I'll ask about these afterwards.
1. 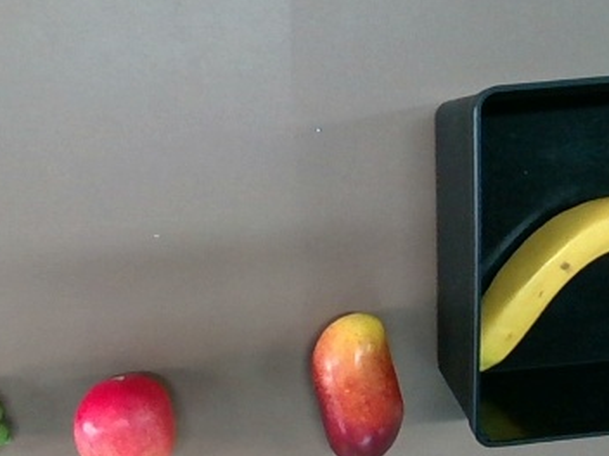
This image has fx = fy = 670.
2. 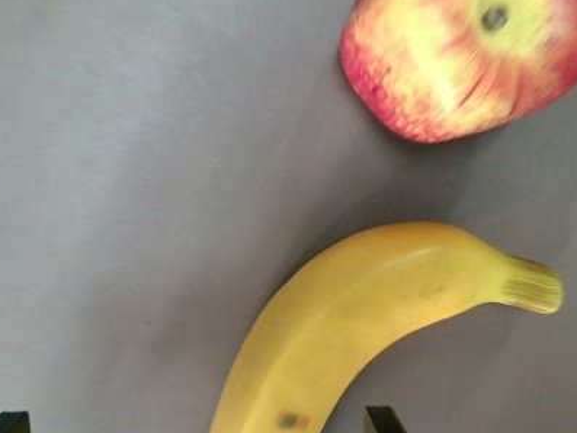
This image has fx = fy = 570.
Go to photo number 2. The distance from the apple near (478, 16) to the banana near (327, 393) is thirteen centimetres.
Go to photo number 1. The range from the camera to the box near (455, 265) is fifty centimetres.
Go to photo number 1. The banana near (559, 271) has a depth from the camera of fifty-two centimetres.
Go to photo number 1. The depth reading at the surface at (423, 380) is fifty-six centimetres.
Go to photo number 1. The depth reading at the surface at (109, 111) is forty-eight centimetres.
